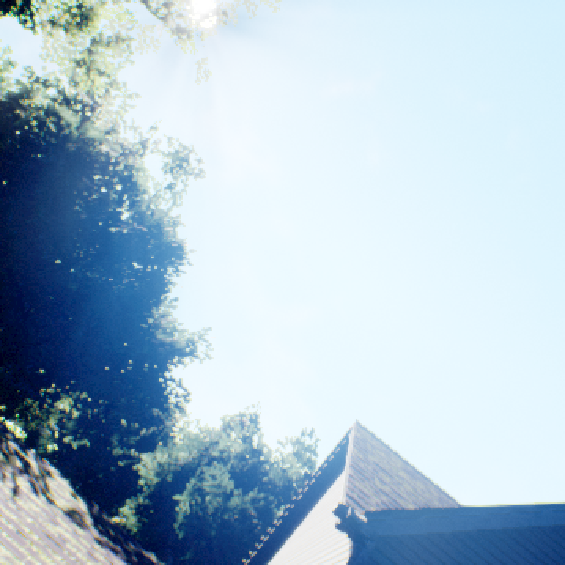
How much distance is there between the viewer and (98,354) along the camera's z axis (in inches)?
1539

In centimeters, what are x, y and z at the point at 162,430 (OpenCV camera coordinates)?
(-1584, 2048, 7293)

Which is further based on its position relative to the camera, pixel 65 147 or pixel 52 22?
pixel 65 147

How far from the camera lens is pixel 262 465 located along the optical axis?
47035 mm

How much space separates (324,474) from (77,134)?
1154 inches

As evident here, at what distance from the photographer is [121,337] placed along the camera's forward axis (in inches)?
1497

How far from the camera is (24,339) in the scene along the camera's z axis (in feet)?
124

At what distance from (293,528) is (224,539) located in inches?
974

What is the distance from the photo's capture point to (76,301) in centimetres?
3390

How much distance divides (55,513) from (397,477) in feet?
22.2

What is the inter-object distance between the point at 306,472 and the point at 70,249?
2887cm

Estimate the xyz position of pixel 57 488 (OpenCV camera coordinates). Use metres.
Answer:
(-4.28, 4.03, 10.61)

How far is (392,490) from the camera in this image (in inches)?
392

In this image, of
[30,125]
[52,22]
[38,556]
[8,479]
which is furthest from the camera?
[30,125]

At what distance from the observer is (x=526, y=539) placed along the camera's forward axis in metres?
8.02

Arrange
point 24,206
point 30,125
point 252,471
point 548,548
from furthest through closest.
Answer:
point 252,471 → point 24,206 → point 30,125 → point 548,548

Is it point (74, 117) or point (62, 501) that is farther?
point (74, 117)

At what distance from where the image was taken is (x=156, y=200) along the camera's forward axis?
117 ft

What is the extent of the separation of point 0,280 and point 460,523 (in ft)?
111

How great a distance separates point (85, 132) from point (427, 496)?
30050mm

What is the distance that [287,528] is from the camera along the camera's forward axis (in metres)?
14.9

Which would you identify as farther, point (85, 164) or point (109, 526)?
point (85, 164)

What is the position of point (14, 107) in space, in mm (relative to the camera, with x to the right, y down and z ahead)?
(-14245, -9538, 29898)
